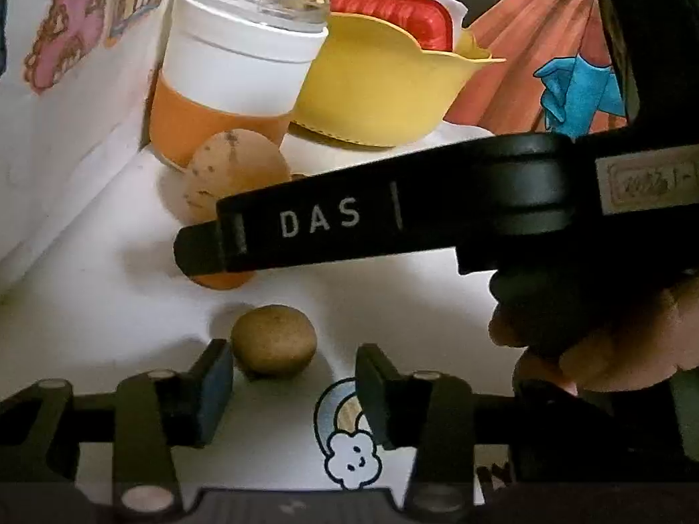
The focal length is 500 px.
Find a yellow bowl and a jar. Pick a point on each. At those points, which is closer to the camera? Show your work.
Yellow bowl: pixel (372, 88), depth ~ 30.8 cm
Jar: pixel (242, 46), depth ~ 22.3 cm
Depths: 22.3 < 30.8
Answer: jar
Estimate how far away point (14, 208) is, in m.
0.130
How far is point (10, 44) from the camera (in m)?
0.103
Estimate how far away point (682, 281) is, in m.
0.093
